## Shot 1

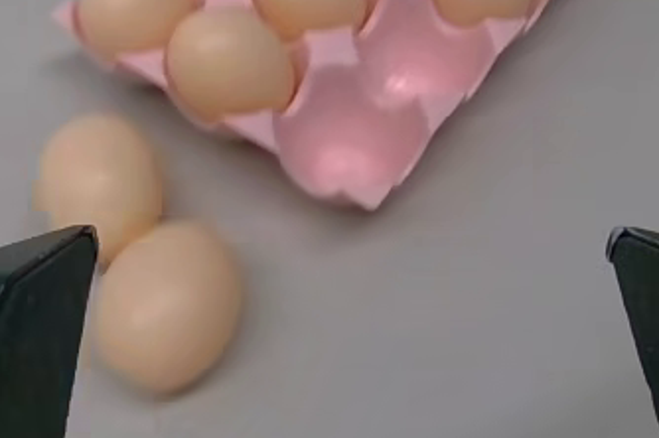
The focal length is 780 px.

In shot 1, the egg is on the left.
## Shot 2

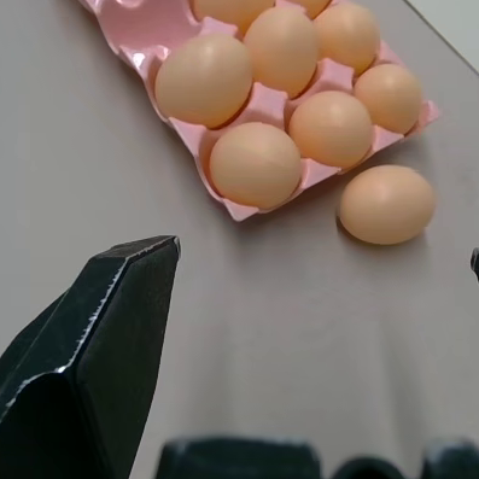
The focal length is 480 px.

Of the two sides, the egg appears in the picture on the right.
